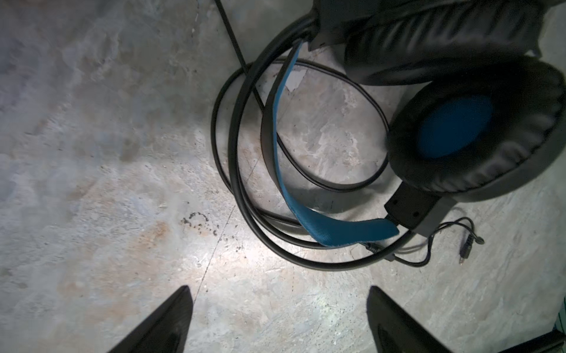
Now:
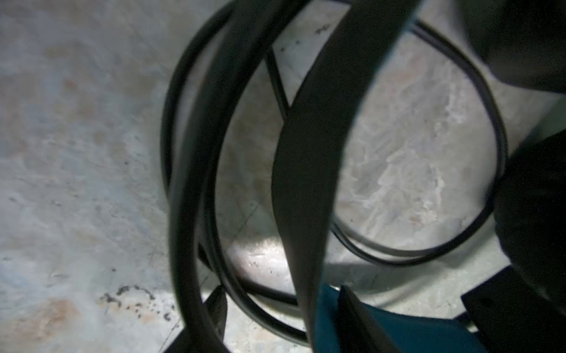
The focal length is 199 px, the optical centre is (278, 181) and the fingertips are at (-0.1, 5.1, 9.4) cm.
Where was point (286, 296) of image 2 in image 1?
[280, 217]
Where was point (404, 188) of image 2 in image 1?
[334, 145]
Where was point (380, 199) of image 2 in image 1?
[322, 152]
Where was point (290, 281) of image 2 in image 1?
[281, 206]
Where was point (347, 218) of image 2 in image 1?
[306, 165]
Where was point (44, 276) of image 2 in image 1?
[155, 207]
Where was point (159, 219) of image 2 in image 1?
[210, 172]
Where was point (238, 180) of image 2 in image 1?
[246, 147]
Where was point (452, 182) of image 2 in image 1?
[361, 139]
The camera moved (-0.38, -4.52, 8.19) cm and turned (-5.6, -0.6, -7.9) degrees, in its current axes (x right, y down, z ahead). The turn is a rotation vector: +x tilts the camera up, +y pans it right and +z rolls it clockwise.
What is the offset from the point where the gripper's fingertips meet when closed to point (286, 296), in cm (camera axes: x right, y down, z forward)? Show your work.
In image 1: (280, 217)
Lens distortion: small
Without the rotation = (280, 217) rotated by (5.6, 0.6, 7.9) degrees = (278, 197)
Parallax in y = 197 - 296 = -99 px
Pixels from centre = 197 - 181 = 16 px
Depth = (focal length * move down - pixels from centre * move ahead) / parallax = (199 * (-4.52) - 16 * 8.19) / (-99) = (-899.48 - 131.04) / (-99) = -1030.52 / (-99) = 10.4 cm
Right of the camera: about 0.4 cm
Down from the camera: about 5.7 cm
Offset = (right, down, depth) - fingertips = (0.4, 5.7, 10.4) - (-0.1, 5.1, 9.4) = (0.5, 0.6, 1.0) cm
If I closed now, would that point be between the fingertips? maybe
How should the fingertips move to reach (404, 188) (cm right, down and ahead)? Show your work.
In image 1: (334, 145)
Lens distortion: small
Without the rotation = (334, 145) rotated by (5.6, 0.6, 7.9) degrees = (343, 133)
Parallax in x = 343 - 404 = -61 px
Pixels from centre = 343 - 278 = 65 px
Depth = (focal length * move right - pixels from centre * move ahead) / parallax = (199 * (-0.38) - 65 * 8.19) / (-61) = (-75.62 - 532.35) / (-61) = -607.97 / (-61) = 10.0 cm
Right of the camera = (x - centre x) * depth / focal length = (404 - 278) * 10.0 / 199 = 6.3 cm
Down from the camera = (y - centre y) * depth / focal length = (188 - 181) * 10.0 / 199 = 0.4 cm
Offset = (right, down, depth) - fingertips = (6.3, 0.4, 10.0) - (-0.1, 5.1, 9.4) = (6.4, -4.7, 0.6) cm
If I closed now, would that point be between the fingertips? no
